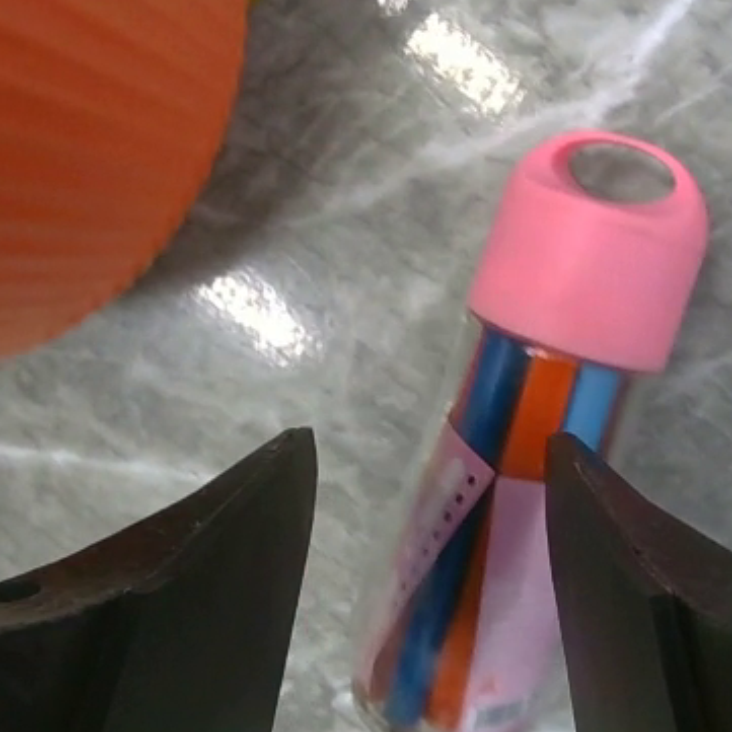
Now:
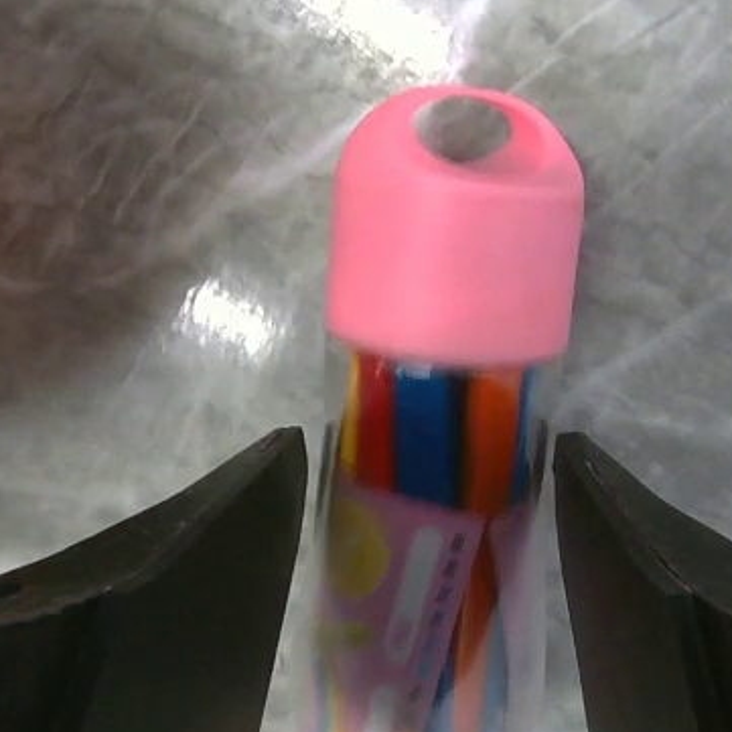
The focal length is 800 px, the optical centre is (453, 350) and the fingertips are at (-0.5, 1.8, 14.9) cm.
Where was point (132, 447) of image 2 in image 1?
[285, 370]
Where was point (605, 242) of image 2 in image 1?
out of view
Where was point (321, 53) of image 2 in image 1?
[517, 55]
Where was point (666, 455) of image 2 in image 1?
out of view
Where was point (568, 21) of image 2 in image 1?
out of view
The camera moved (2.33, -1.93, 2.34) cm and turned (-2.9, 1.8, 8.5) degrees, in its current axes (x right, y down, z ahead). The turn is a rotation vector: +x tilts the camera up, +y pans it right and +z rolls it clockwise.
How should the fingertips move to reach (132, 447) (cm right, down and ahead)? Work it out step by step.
In image 1: (285, 370)
Lens distortion: small
Without the rotation = (285, 370) rotated by (2.9, -1.8, -8.5) degrees = (261, 356)
Disparity in x = 261 − 132 = 129 px
Pixels from centre = 261 − 453 = -192 px
Depth = (focal length × move right − pixels from centre × move ahead) / disparity = (800 × 2.33 − (-192) × 2.34) / 129 = (1864 − (-449.28)) / 129 = 2313.28 / 129 = 17.9 cm
Right of the camera = (x − centre x) × depth / focal length = (132 − 453) × 17.9 / 800 = -7.2 cm
Down from the camera = (y − centre y) × depth / focal length = (447 − 350) × 17.9 / 800 = 2.2 cm
From the fingertips = (right, down, depth) − fingertips = (-7.2, 2.2, 17.9) − (-0.5, 1.8, 14.9) = (-6.7, 0.4, 3.0) cm
Between the fingers? no
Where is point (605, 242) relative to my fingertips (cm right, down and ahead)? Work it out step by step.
In image 1: out of view, so can't triangulate
Estimated depth ≈ 15.8 cm
Right of the camera = (x − centre x) × depth / focal length = (605 − 453) × 15.8 / 800 = 3.0 cm
Down from the camera = (y − centre y) × depth / focal length = (242 − 350) × 15.8 / 800 = -2.1 cm
From the fingertips = (right, down, depth) − fingertips = (3.0, -2.1, 15.8) − (-0.5, 1.8, 14.9) = (3.5, -3.9, 0.9) cm
Between the fingers? no
